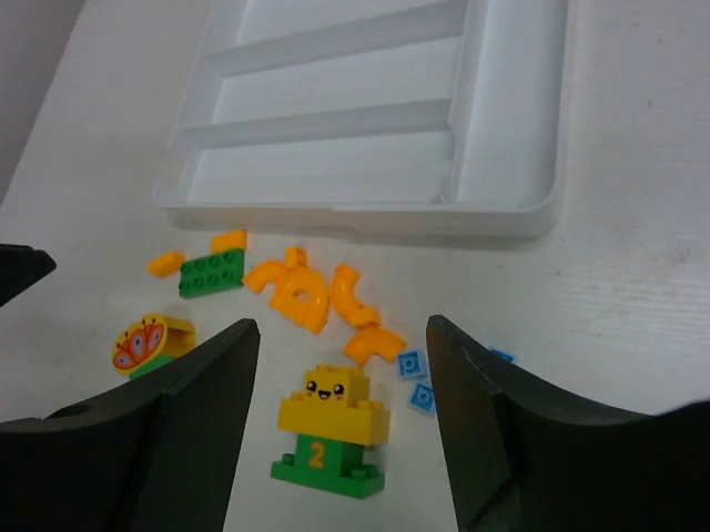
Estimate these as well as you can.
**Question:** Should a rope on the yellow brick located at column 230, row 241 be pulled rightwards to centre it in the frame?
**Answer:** Yes.

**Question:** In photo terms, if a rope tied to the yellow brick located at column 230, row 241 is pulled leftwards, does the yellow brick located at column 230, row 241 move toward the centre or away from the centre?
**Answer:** Away from the centre.

